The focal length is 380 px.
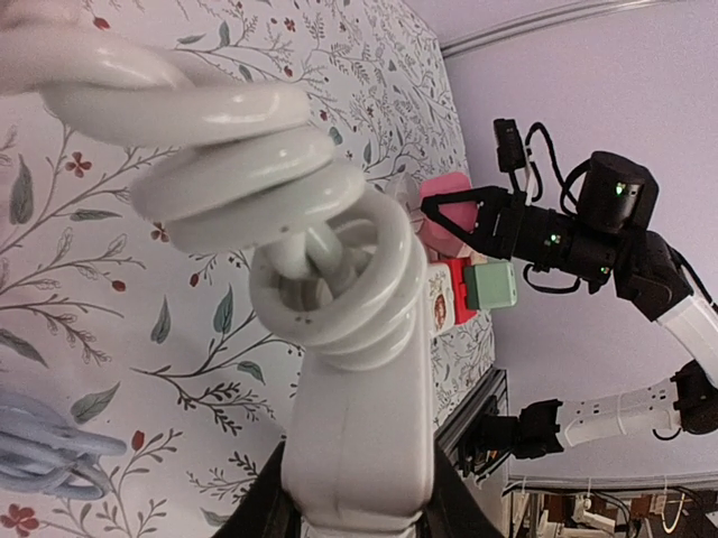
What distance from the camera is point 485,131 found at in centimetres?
76.0

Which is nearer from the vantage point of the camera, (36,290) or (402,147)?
(36,290)

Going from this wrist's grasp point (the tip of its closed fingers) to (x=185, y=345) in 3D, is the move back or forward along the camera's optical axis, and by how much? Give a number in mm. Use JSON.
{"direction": "forward", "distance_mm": 113}

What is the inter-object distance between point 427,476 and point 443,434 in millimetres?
496

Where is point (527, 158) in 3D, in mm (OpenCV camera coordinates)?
(170, -104, 343)

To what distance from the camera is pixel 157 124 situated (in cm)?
4.3

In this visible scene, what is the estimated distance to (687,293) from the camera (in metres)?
0.282

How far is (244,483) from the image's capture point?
0.722ft

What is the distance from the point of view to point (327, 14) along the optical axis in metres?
0.377

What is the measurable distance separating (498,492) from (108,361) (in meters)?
0.819

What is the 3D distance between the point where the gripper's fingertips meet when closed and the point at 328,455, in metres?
0.030

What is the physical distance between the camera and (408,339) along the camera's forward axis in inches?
3.17

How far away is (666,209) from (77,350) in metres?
0.853

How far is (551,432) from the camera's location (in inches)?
19.10

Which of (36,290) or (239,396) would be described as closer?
(36,290)

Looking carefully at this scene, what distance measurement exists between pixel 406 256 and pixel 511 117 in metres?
0.795

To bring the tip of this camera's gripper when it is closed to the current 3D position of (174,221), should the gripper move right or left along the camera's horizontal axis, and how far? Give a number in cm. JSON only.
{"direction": "left", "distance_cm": 2.9}

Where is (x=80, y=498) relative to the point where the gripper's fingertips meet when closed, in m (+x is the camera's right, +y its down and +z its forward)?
(-0.136, 0.063, 0.037)

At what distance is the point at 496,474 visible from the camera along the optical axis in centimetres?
67.9

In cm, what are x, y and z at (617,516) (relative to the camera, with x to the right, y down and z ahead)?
(58.5, 56.5, 58.4)

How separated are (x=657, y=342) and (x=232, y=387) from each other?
2.545ft

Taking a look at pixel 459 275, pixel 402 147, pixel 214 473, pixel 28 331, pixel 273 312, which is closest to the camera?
pixel 273 312

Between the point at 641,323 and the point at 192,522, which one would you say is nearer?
the point at 192,522

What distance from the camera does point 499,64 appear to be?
2.382 ft

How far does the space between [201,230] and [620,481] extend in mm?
955

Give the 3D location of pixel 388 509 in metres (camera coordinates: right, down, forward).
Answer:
(0.006, 0.047, 0.062)

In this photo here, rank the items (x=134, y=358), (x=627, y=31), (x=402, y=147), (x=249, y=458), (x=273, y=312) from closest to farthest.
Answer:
(x=273, y=312) → (x=134, y=358) → (x=249, y=458) → (x=402, y=147) → (x=627, y=31)
